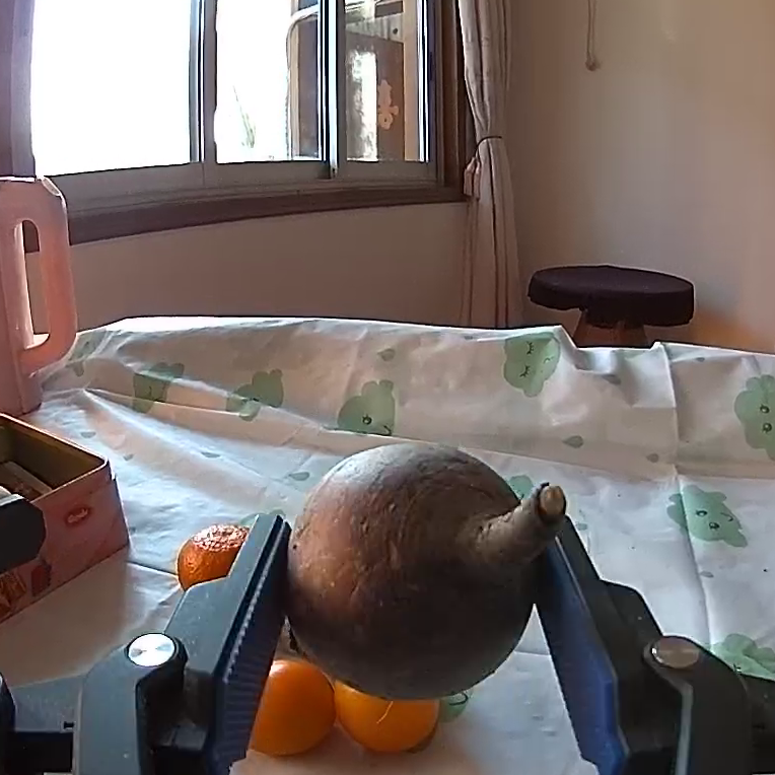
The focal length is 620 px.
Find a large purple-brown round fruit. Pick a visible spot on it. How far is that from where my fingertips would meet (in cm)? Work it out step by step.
Where the fingertips would meet: at (412, 540), depth ≈ 12.9 cm
Large purple-brown round fruit: at (414, 551), depth ≈ 9.5 cm
Ahead = object depth − fingertip depth = 9.5 − 12.9 = -3.4 cm
Right of the fingertips ≈ 0.0 cm
Down from the fingertips ≈ -0.8 cm
Distance = √(ahead² + right² + down²) = √((-3.4)² + 0.0² + (-0.8)²) = 3.5 cm
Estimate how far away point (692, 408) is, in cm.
39.8
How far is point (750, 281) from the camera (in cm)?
216.1
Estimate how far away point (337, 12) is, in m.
1.788
